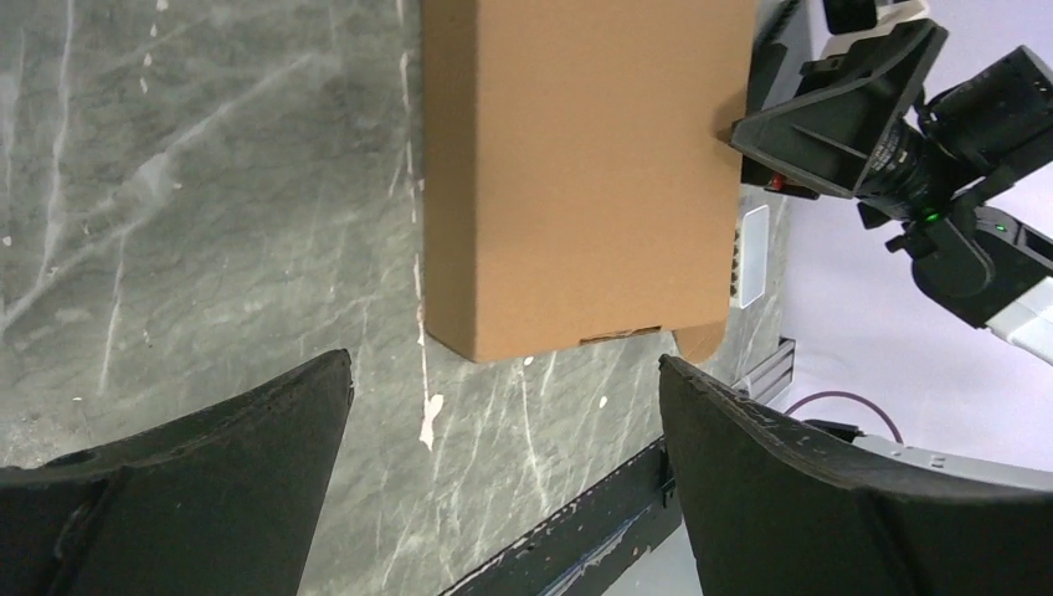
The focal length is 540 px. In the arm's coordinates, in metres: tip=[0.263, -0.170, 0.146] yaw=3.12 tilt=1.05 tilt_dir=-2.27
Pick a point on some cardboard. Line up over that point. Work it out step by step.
Cardboard: at (586, 90)
Going straight down, the gripper lands at: (289, 307)
Gap right in the picture: about 0.119 m
Gap up in the picture: about 0.103 m
Picture right, in the arm's axes = (cos(yaw), sin(yaw)) = (cos(3.12), sin(3.12)) = (-1.000, 0.022)
Picture up, in the arm's axes = (-sin(yaw), cos(yaw)) = (-0.022, -1.000)
Move = gap right * picture right + gap up * picture up = 0.119 * (-1.000, 0.022) + 0.103 * (-0.022, -1.000) = (-0.121, -0.100) m
Goal = tip + move = (0.263, -0.170) + (-0.121, -0.100) = (0.142, -0.270) m
Distance to move = sqrt((-0.121)^2 + (-0.100)^2) = 0.157 m
Lined up already (within 0.02 m)? 0.157 >= 0.02, so no
